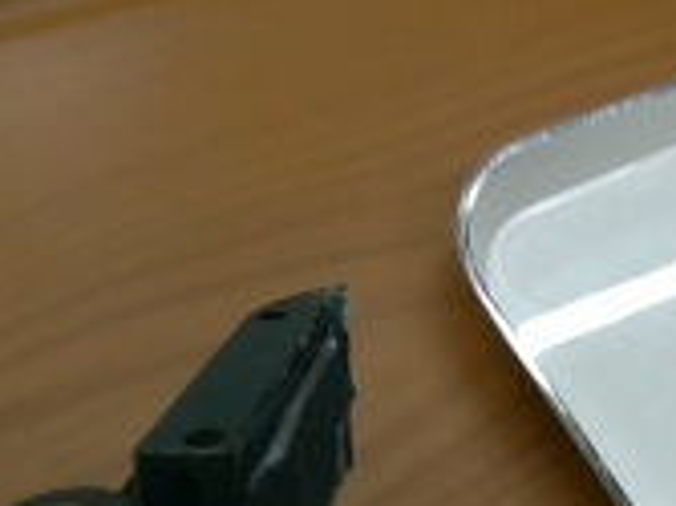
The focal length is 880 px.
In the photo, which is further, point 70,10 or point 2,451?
point 70,10

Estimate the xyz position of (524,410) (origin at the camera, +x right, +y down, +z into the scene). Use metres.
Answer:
(0.041, 0.035, 0.189)

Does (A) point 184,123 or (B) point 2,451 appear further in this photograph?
(A) point 184,123

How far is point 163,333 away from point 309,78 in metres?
0.082

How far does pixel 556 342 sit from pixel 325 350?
0.378ft

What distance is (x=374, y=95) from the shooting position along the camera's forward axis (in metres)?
0.238

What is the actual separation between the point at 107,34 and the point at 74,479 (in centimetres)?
12.0

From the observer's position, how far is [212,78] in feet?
0.788

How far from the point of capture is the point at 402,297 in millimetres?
204

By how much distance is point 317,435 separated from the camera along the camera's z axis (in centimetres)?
9.0

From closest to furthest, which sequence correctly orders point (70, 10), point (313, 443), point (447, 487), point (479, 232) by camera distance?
point (313, 443)
point (447, 487)
point (479, 232)
point (70, 10)

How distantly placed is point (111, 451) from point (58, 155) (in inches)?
3.01

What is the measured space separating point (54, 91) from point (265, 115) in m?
0.050

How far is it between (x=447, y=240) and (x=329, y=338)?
12.0cm

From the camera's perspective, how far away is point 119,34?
0.247 m

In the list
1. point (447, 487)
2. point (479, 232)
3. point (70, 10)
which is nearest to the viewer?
point (447, 487)

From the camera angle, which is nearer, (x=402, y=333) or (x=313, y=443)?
(x=313, y=443)

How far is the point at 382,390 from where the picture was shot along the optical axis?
0.191 m

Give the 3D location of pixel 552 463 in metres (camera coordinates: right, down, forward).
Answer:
(0.046, 0.045, 0.182)

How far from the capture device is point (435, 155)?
227 millimetres

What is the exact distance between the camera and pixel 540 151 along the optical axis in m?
0.216

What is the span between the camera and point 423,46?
0.819 feet

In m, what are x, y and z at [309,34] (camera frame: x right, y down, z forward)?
(-0.006, -0.060, 0.250)
